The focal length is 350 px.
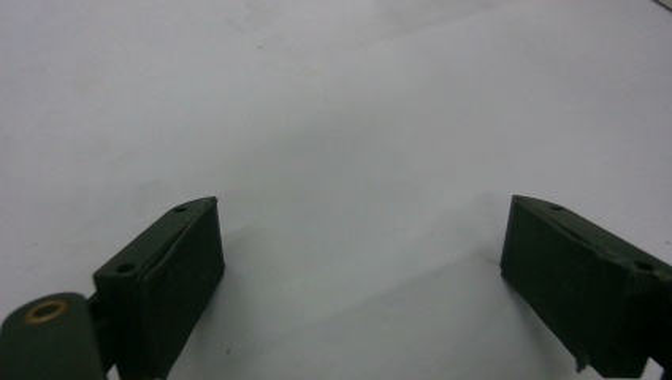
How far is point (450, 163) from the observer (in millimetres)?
123

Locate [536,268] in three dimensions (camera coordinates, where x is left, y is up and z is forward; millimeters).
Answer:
(-46, -18, 79)

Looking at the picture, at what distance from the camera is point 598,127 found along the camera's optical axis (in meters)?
0.13

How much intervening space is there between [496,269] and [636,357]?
0.04 metres

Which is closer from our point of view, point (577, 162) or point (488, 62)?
point (577, 162)

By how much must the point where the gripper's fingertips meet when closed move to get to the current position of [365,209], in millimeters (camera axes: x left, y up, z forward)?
(0, 1, 1)

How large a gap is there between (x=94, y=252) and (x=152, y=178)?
0.03 m

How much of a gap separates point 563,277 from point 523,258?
12 millimetres

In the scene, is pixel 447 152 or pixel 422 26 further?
pixel 422 26

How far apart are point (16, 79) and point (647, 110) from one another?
0.26 metres

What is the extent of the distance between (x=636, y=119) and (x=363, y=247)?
0.12 metres

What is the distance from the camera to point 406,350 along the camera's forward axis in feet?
0.31

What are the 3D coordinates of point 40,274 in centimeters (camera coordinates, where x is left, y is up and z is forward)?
(8.8, -2.5, 10.1)

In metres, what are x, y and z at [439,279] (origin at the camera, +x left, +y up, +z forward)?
(-0.031, -0.027, 0.103)

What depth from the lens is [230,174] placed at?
121 millimetres

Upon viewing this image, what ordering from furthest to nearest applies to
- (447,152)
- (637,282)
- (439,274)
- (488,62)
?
(488,62) → (447,152) → (439,274) → (637,282)

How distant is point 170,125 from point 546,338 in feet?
0.46

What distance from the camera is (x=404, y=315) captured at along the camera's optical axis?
0.324 ft

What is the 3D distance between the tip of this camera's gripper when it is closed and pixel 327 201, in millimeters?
13

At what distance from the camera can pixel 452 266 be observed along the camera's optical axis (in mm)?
105

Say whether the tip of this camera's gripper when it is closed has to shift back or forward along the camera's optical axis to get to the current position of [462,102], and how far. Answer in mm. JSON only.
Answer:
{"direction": "forward", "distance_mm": 23}

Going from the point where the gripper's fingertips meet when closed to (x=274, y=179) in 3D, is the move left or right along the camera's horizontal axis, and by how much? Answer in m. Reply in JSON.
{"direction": "left", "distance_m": 0.031}

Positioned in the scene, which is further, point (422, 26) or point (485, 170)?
point (422, 26)

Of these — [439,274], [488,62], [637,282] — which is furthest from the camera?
[488,62]

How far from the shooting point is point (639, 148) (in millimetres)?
126

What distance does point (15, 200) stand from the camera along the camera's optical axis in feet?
0.38

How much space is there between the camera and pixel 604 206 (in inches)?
4.52
